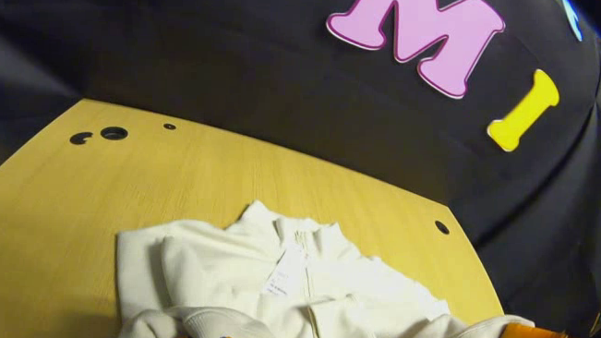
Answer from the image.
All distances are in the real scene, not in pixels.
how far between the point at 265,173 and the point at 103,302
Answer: 41.7 cm.
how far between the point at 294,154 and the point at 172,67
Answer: 37.1 cm.
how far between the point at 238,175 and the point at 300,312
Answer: 31.9 cm.
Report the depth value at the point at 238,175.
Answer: 55.1 cm.
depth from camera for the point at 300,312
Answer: 32.0 cm.
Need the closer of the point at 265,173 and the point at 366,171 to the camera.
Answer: The point at 265,173.
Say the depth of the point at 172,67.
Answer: 45.4 cm.
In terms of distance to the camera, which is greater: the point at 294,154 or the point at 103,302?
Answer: The point at 294,154.
